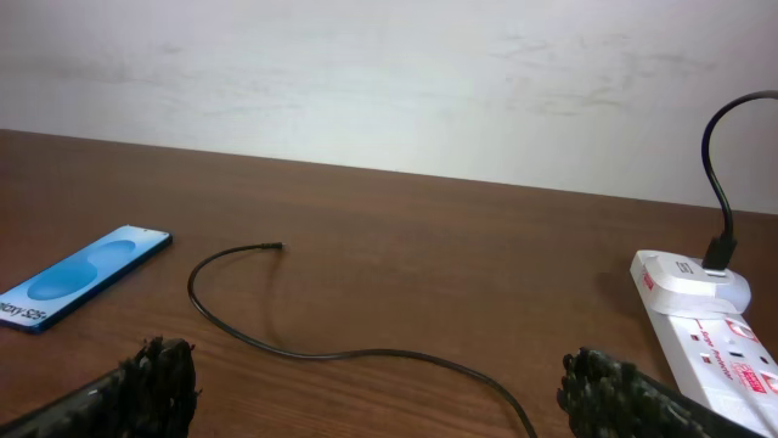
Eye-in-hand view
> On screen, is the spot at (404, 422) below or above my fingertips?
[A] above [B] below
[B] below
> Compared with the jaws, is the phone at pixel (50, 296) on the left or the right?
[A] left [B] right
[A] left
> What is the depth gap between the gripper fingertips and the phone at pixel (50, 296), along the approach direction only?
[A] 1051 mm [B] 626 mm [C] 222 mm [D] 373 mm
[C] 222 mm
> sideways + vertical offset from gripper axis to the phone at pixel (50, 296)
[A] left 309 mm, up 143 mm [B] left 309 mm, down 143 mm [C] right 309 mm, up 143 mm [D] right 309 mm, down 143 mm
[B] left 309 mm, down 143 mm
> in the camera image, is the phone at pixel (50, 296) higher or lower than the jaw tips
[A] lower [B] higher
[B] higher
